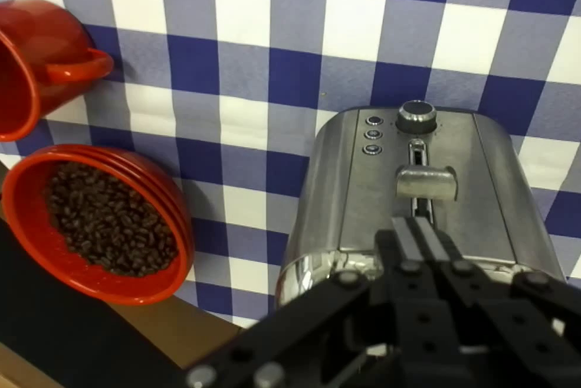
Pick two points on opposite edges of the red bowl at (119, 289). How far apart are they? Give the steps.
True size ≈ 16.1 cm
Edges: (3, 182), (188, 271)
Size in the image = sqrt((188 - 3)^2 + (271 - 182)^2) = 205 px
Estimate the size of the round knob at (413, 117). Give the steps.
True size ≈ 2.4 cm
Edges: (397, 117), (435, 117)
Size in the image = 435 - 397 = 38 px
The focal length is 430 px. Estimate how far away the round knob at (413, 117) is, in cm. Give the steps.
Depth = focal length * true size / size in the image = 430 * 2.4 / 38 = 27.2 cm
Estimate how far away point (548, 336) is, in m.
0.093
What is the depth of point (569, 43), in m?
0.295
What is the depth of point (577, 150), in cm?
33.4
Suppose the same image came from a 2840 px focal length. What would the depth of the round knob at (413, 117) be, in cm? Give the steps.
Depth = focal length * true size / size in the image = 2840 * 2.4 / 38 = 179.4 cm
